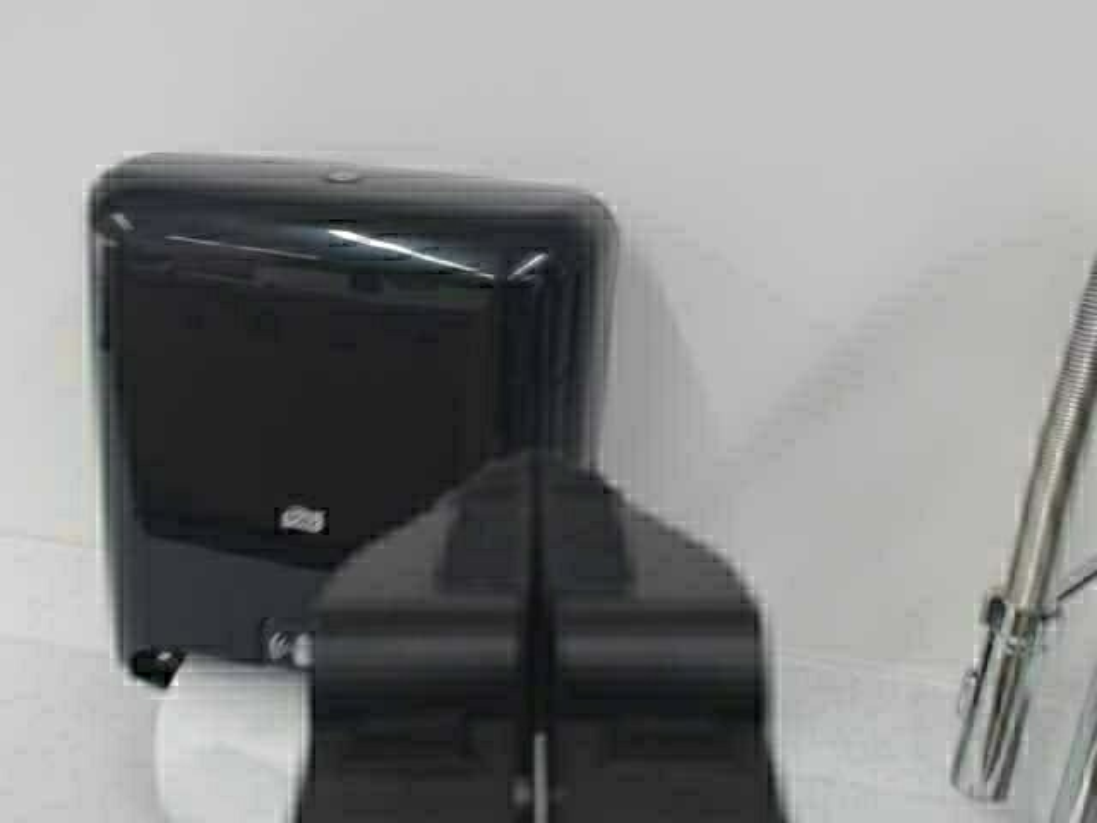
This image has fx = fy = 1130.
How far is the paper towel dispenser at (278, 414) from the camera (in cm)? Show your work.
True size ≈ 29.7 cm
Endpoints: (100, 417), (598, 409)
Apparent size = sqrt((598 - 100)^2 + (417 - 409)^2) = 498 px
Depth = focal length * true size / apparent size = 1130 * 29.7 / 498 = 67.4 cm
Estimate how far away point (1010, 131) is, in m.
0.69
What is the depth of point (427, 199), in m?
0.63
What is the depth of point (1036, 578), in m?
0.54
